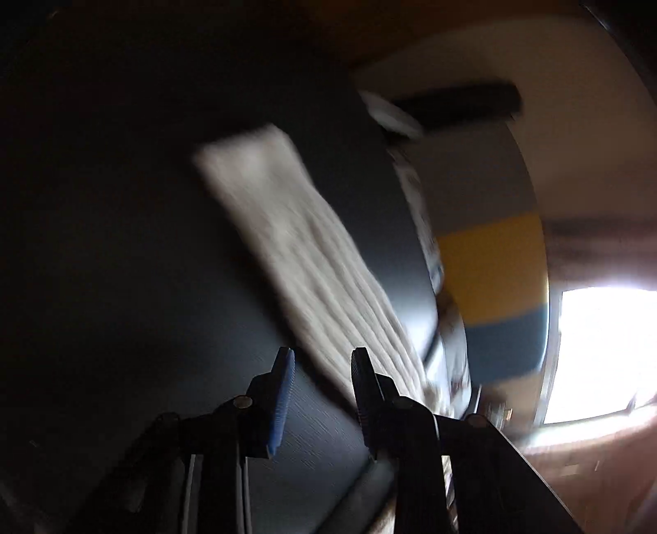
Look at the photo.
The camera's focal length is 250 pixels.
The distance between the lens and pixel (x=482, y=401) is 127 cm.
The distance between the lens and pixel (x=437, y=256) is 74 cm.
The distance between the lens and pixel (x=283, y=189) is 17 cm.
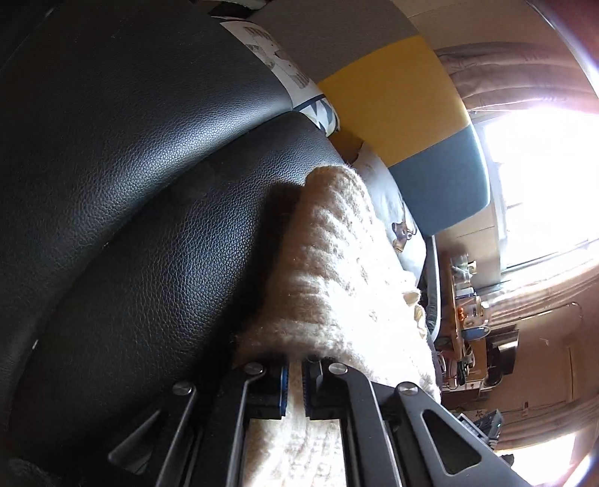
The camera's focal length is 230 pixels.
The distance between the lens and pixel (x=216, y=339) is 10 cm.
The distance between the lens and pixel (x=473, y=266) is 112 cm.
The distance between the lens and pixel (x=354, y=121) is 62 cm.
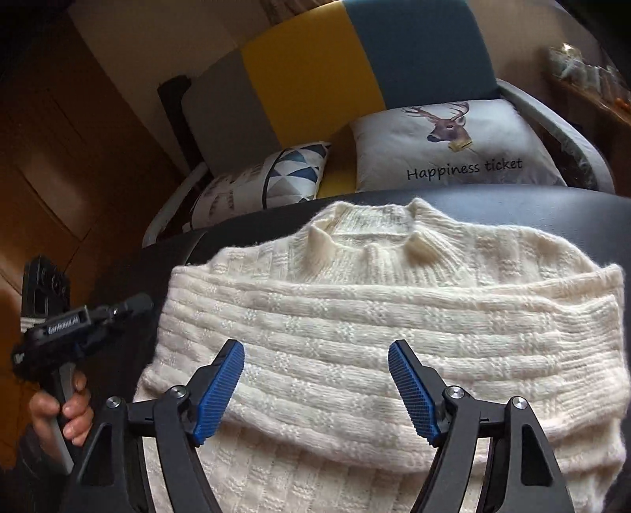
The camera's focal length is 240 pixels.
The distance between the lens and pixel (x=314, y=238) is 22 cm.
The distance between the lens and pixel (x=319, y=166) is 65 cm.
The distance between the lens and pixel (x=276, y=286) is 21 cm.
